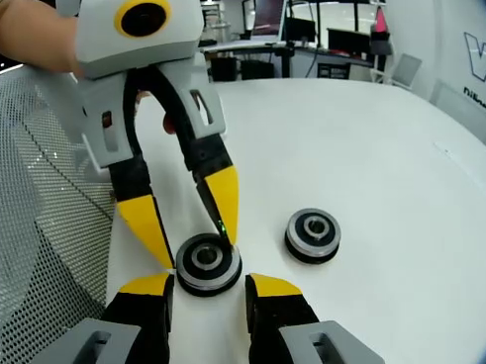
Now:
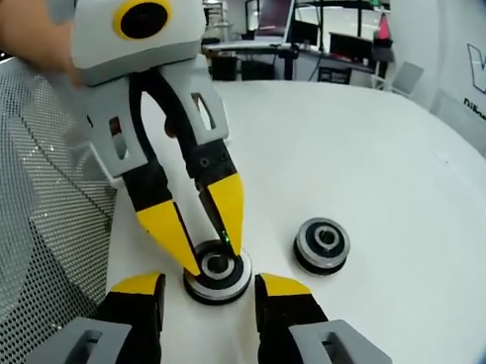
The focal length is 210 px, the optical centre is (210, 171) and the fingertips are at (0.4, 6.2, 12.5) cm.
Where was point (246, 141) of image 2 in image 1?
[244, 137]
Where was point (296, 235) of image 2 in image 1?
[286, 226]
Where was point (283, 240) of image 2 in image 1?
[275, 231]
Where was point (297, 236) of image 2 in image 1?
[287, 227]
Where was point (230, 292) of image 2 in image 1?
[220, 281]
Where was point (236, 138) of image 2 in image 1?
[232, 133]
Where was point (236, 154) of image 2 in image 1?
[232, 149]
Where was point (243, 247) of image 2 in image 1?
[236, 239]
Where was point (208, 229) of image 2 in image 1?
[204, 220]
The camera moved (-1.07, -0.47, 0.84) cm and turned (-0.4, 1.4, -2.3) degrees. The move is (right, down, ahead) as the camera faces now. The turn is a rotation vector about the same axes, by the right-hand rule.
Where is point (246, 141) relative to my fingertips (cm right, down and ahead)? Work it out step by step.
Same point in image 1: (244, 137)
Lens distortion: small
With the camera's turn undone = (244, 137) rotated by (0.4, -1.4, 2.3) degrees = (240, 137)
Shift in x = 240 − 246 = -6 px, too small to triangulate
Depth ≈ 27.3 cm
Right of the camera = (x − centre x) × depth / focal length = (246 − 210) × 27.3 / 210 = 4.7 cm
Down from the camera = (y − centre y) × depth / focal length = (141 − 171) × 27.3 / 210 = -3.9 cm
From the fingertips = (right, down, depth) − fingertips = (4.7, -3.9, 27.3) − (0.4, 6.2, 12.5) = (4.3, -10.1, 14.8) cm
Between the fingers? no
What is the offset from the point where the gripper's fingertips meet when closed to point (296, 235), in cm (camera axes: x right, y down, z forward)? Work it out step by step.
Same point in image 1: (286, 226)
Lens distortion: too large to triangulate
Depth ≈ 14.2 cm
Right of the camera ≈ 6.4 cm
Down from the camera ≈ 4.8 cm
From the fingertips = (right, down, depth) − fingertips = (6.4, 4.8, 14.2) − (0.4, 6.2, 12.5) = (6.0, -1.4, 1.7) cm
Between the fingers? no
